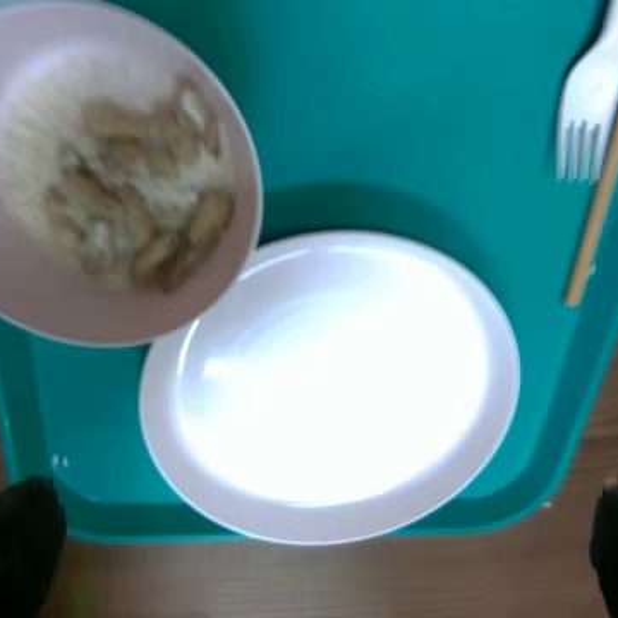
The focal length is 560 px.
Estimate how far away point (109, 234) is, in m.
0.222
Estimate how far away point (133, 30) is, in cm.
19.9
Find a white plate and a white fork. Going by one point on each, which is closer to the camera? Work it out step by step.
White plate: pixel (332, 371), depth ≈ 28.5 cm
White fork: pixel (594, 95), depth ≈ 23.5 cm
Compare the depths: 23.5 < 28.5
Closer to the camera: white fork
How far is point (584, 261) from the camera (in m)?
0.272
